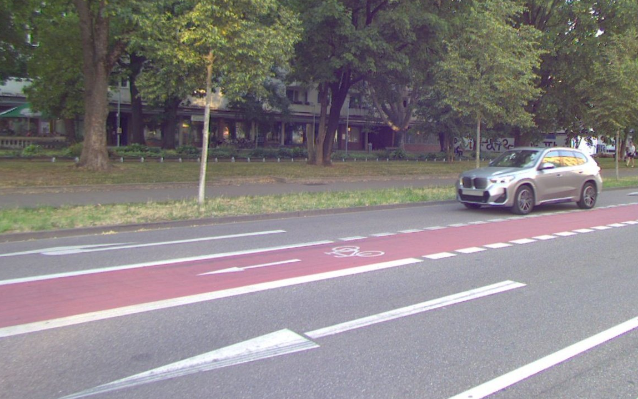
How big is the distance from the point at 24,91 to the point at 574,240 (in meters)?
20.9

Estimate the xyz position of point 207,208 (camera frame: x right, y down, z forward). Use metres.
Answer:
(-2.38, 0.17, 12.09)

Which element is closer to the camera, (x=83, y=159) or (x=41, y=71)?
(x=83, y=159)

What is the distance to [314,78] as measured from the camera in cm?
1988

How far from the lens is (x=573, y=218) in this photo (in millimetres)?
11568

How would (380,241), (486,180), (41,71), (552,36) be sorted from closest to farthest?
1. (380,241)
2. (486,180)
3. (41,71)
4. (552,36)

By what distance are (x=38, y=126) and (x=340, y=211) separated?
125ft

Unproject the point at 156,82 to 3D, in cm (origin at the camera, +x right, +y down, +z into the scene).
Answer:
(-374, -262, 1284)

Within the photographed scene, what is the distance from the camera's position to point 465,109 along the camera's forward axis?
17914mm

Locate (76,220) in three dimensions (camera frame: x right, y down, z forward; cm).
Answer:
(-431, 35, 1022)

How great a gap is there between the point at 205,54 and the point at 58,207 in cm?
450

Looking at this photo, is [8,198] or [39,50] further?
[39,50]

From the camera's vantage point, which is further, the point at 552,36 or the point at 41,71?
the point at 552,36

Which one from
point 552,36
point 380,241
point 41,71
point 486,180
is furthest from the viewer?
point 552,36

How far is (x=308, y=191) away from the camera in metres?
16.0

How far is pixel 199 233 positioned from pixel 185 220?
130cm

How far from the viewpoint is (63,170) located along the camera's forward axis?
17248mm

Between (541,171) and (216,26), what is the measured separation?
8288mm

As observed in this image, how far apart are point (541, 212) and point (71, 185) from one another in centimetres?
1209

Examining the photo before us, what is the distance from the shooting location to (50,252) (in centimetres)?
813

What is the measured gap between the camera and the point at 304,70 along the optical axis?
19.1 metres

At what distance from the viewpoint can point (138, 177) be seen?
17086 mm

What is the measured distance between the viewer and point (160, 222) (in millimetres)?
10672
